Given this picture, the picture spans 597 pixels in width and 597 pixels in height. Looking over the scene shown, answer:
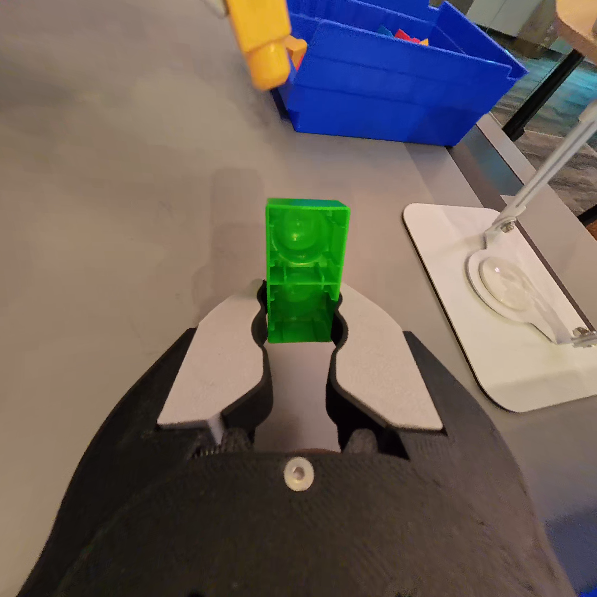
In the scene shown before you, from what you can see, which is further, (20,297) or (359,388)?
(20,297)

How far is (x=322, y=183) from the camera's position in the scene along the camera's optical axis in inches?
10.88

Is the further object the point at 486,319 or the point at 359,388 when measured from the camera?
the point at 486,319

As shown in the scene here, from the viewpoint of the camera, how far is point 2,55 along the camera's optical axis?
249 mm

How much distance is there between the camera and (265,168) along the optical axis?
0.873 feet

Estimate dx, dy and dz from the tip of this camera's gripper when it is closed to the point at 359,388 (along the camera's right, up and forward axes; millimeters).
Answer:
(17, -33, -73)

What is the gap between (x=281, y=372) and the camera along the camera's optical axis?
172mm

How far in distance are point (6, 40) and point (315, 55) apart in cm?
32.3

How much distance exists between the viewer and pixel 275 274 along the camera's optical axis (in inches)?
4.11

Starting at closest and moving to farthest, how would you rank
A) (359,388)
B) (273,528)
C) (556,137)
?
(273,528), (359,388), (556,137)

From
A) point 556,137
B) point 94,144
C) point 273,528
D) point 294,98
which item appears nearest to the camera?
point 273,528

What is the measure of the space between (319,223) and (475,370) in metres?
0.195

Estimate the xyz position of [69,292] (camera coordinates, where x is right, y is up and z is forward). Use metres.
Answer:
(-0.149, 0.004, 0.163)

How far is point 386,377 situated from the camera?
7.5 centimetres

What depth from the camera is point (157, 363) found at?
79 mm

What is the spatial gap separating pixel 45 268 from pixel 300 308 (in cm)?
17.8

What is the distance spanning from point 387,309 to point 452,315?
6.4 centimetres

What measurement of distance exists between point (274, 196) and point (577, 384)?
326 millimetres

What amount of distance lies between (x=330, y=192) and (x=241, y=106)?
0.164 metres

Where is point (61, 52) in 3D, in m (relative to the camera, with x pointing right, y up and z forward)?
(-0.258, 0.268, 0.273)

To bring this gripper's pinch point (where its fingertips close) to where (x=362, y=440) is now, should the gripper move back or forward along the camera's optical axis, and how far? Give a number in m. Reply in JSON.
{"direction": "back", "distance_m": 0.086}

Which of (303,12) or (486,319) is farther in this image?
(303,12)

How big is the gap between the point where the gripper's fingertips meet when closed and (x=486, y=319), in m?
0.199

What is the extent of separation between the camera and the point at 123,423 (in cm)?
6.3

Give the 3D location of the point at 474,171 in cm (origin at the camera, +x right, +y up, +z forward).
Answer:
(26.2, 18.8, 37.1)

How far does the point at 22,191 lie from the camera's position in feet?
0.616

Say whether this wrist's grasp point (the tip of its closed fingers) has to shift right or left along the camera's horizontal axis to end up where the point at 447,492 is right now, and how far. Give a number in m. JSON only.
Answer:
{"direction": "right", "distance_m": 0.028}
